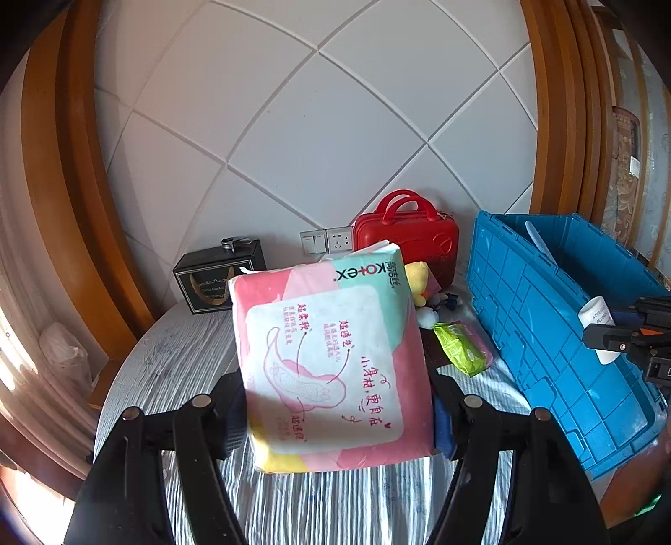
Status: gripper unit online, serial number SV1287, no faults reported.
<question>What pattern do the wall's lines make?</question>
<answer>The lines on the white wall form a diamond grid.</answer>
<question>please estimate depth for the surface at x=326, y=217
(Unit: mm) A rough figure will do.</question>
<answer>774 millimeters</answer>
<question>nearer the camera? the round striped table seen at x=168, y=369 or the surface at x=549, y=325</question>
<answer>the surface at x=549, y=325</answer>
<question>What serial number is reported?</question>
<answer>The reported serial number is SV1287.</answer>
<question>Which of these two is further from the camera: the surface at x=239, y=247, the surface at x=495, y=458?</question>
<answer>the surface at x=239, y=247</answer>
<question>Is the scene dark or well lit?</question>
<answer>The scene is well lit, with bright light coming in at the lower left.</answer>
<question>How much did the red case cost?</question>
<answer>I can't tell the red case's price from the photo.</answer>
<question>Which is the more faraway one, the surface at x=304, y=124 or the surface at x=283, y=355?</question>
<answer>the surface at x=304, y=124</answer>
